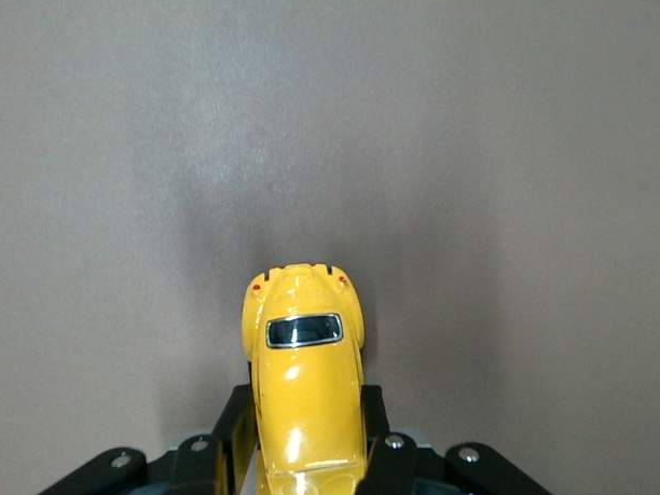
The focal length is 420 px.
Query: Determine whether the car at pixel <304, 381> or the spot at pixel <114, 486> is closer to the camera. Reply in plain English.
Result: Between the car at pixel <304, 381> and the spot at pixel <114, 486>, the lens is nearest to the spot at pixel <114, 486>.
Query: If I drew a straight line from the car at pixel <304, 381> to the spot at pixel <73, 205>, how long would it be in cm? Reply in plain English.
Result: The distance separating the car at pixel <304, 381> and the spot at pixel <73, 205> is roughly 11.5 centimetres.
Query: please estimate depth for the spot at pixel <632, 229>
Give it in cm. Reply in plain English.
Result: The camera depth at the spot at pixel <632, 229> is 18.5 centimetres.
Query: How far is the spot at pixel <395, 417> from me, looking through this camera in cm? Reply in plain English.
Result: The camera depth at the spot at pixel <395, 417> is 18.1 centimetres.
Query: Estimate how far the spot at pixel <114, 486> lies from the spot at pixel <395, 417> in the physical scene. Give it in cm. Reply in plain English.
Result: The distance separating the spot at pixel <395, 417> and the spot at pixel <114, 486> is roughly 11.7 centimetres.
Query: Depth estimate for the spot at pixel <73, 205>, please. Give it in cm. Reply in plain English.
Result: Relative to the camera, the spot at pixel <73, 205> sits at a depth of 16.7 centimetres.
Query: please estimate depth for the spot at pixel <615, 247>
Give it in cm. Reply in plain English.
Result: Seen from the camera, the spot at pixel <615, 247> lies at a depth of 18.5 centimetres.
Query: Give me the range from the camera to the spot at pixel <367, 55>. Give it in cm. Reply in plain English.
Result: The distance from the camera to the spot at pixel <367, 55> comes out to 17.3 centimetres.
